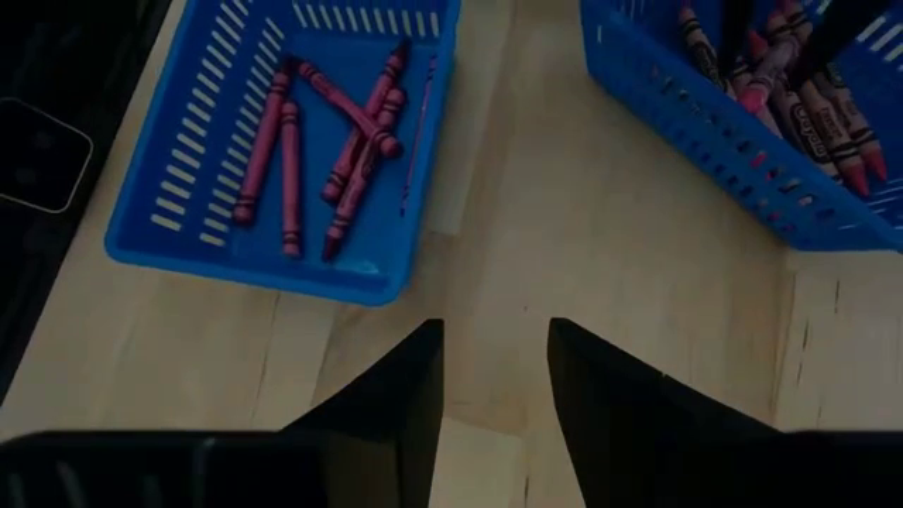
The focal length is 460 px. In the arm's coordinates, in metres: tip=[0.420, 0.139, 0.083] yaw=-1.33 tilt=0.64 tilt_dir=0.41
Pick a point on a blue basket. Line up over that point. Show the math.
Blue basket: pixel (174, 233)
Where the gripper would land: (507, 356)
Gap right in the picture ~ -0.134 m
Gap up in the picture ~ 0.048 m
Picture right, in the arm's axes = (cos(yaw), sin(yaw)) = (cos(-1.33), sin(-1.33)) = (0.238, -0.971)
Picture up, in the arm's axes = (-sin(yaw), cos(yaw)) = (0.971, 0.238)
Move = gap right * picture right + gap up * picture up = -0.134 * (0.238, -0.971) + 0.048 * (0.971, 0.238) = (0.015, 0.142) m
Goal = tip + move = (0.420, 0.139) + (0.015, 0.142) = (0.435, 0.281) m
Length of the move = sqrt(0.015**2 + 0.142**2) = 0.143 m
Already lined up (within 0.02 m)? 0.143 >= 0.02, so no
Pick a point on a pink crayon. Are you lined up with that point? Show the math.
Pink crayon: pixel (289, 107)
Where the gripper would land: (507, 356)
Gap right in the picture ~ -0.103 m
Gap up in the picture ~ 0.119 m
Picture right, in the arm's axes = (cos(yaw), sin(yaw)) = (cos(-1.33), sin(-1.33)) = (0.238, -0.971)
Picture up, in the arm's axes = (-sin(yaw), cos(yaw)) = (0.971, 0.238)
Move = gap right * picture right + gap up * picture up = -0.103 * (0.238, -0.971) + 0.119 * (0.971, 0.238) = (0.091, 0.128) m
Goal = tip + move = (0.420, 0.139) + (0.091, 0.128) = (0.511, 0.267) m
Length of the move = sqrt(0.091**2 + 0.128**2) = 0.157 m
Lined up (within 0.02 m)? 0.157 >= 0.02, so no
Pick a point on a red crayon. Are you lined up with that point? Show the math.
Red crayon: pixel (390, 147)
Where the gripper would land: (507, 356)
Gap right in the picture ~ -0.050 m
Gap up in the picture ~ 0.094 m
Picture right, in the arm's axes = (cos(yaw), sin(yaw)) = (cos(-1.33), sin(-1.33)) = (0.238, -0.971)
Picture up, in the arm's axes = (-sin(yaw), cos(yaw)) = (0.971, 0.238)
Move = gap right * picture right + gap up * picture up = -0.050 * (0.238, -0.971) + 0.094 * (0.971, 0.238) = (0.079, 0.071) m
Goal = tip + move = (0.420, 0.139) + (0.079, 0.071) = (0.499, 0.210) m
Length of the move = sqrt(0.079**2 + 0.071**2) = 0.106 m
Lined up (within 0.02 m)? 0.106 >= 0.02, so no
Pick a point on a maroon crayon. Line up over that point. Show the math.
Maroon crayon: pixel (246, 206)
Where the gripper would land: (507, 356)
Gap right in the picture ~ -0.121 m
Gap up in the picture ~ 0.070 m
Picture right, in the arm's axes = (cos(yaw), sin(yaw)) = (cos(-1.33), sin(-1.33)) = (0.238, -0.971)
Picture up, in the arm's axes = (-sin(yaw), cos(yaw)) = (0.971, 0.238)
Move = gap right * picture right + gap up * picture up = -0.121 * (0.238, -0.971) + 0.070 * (0.971, 0.238) = (0.039, 0.134) m
Goal = tip + move = (0.420, 0.139) + (0.039, 0.134) = (0.459, 0.273) m
Length of the move = sqrt(0.039**2 + 0.134**2) = 0.140 m
Already lined up (within 0.02 m)? 0.140 >= 0.02, so no
